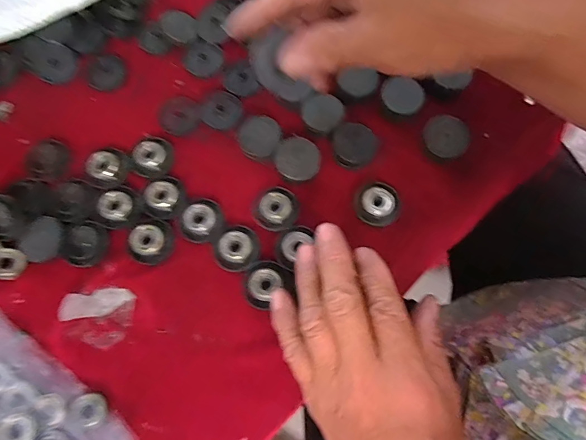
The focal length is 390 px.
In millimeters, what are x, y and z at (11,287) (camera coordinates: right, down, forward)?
(-198, 47, 275)

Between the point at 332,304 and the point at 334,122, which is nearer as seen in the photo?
the point at 332,304

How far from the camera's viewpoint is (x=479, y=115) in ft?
0.99

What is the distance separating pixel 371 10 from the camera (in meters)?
0.19

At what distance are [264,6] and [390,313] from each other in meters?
0.18

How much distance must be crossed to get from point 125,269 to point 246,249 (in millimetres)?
88

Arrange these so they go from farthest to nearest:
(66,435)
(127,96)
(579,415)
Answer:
1. (127,96)
2. (66,435)
3. (579,415)

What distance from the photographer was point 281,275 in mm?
268

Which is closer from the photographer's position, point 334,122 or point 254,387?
point 254,387

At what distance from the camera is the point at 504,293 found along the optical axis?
397mm

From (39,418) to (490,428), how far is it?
0.29m

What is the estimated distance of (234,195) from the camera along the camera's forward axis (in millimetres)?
302

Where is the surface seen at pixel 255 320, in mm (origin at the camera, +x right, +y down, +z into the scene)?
(-25, 69, 267)

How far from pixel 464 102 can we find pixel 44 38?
0.34 meters

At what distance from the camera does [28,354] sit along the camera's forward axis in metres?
0.26

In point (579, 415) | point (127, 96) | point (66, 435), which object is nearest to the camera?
point (579, 415)

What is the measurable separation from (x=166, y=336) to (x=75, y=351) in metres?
0.06

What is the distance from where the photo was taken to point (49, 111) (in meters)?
0.32

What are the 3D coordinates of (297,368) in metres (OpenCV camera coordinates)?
(0.003, 0.086, 0.227)

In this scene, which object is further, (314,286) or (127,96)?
(127,96)

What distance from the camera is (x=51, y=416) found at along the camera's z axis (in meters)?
0.24

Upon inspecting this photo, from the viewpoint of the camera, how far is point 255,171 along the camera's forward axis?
305 millimetres

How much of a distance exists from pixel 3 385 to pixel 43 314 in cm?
4.7
